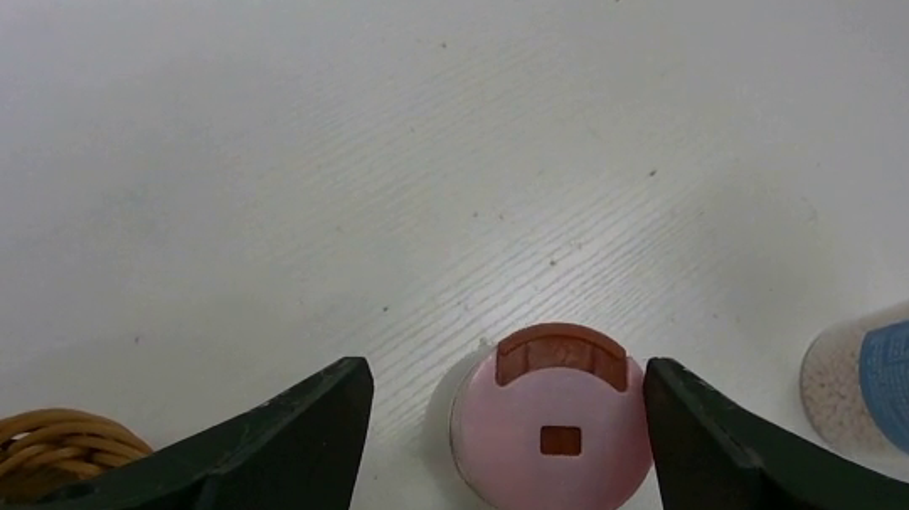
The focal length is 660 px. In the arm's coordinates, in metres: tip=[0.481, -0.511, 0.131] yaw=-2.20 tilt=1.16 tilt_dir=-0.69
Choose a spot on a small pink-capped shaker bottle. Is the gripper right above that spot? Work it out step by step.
Small pink-capped shaker bottle: pixel (547, 421)
Going straight down, the gripper lands at: (505, 373)
Gap right in the image ≈ 0.008 m
Gap up in the image ≈ -0.011 m
Image right, in the arm's axes = (cos(yaw), sin(yaw)) = (cos(-2.20), sin(-2.20)) = (-0.589, -0.808)
Image up, in the arm's axes = (-sin(yaw), cos(yaw)) = (0.808, -0.589)
Move = gap right · image right + gap up · image up = 0.008 · (-0.589, -0.808) + (-0.011) · (0.808, -0.589) = (-0.014, 0.000) m
New position = tip + move = (0.481, -0.511) + (-0.014, 0.000) = (0.467, -0.511) m
Distance to move = √((-0.014)² + 0.000²) = 0.014 m
Lined up (within 0.02 m)? 0.014 < 0.02, so yes
